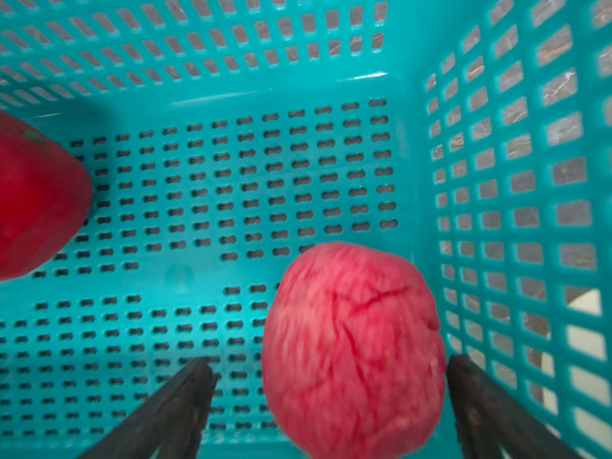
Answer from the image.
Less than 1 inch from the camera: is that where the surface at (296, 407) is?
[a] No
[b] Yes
[a] No
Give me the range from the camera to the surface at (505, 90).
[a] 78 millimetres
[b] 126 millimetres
[a] 78 millimetres
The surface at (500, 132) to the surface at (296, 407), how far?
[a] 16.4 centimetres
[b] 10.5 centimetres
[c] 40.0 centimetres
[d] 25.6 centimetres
[b] 10.5 centimetres
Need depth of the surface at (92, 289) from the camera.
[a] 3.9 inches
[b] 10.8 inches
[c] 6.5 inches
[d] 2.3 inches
[c] 6.5 inches
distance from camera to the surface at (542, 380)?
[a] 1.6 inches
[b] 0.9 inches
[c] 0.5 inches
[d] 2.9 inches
[d] 2.9 inches
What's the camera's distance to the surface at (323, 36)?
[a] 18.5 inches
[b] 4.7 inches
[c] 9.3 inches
[b] 4.7 inches
